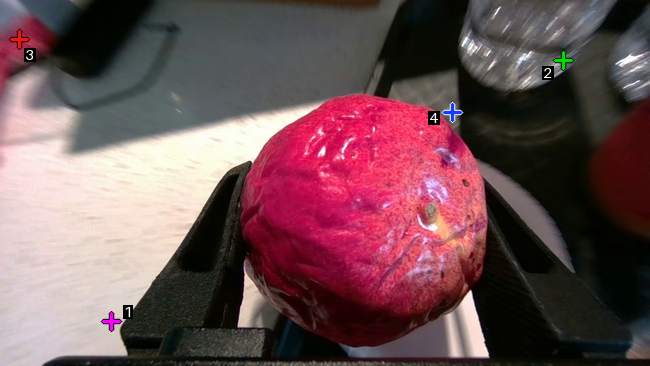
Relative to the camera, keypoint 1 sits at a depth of 178 millimetres.
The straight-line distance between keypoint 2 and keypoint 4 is 62 millimetres.
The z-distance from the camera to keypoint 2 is 176 millimetres.
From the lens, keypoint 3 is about 252 millimetres away.
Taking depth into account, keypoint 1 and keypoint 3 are 234 millimetres apart.
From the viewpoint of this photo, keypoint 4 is 197 millimetres away.
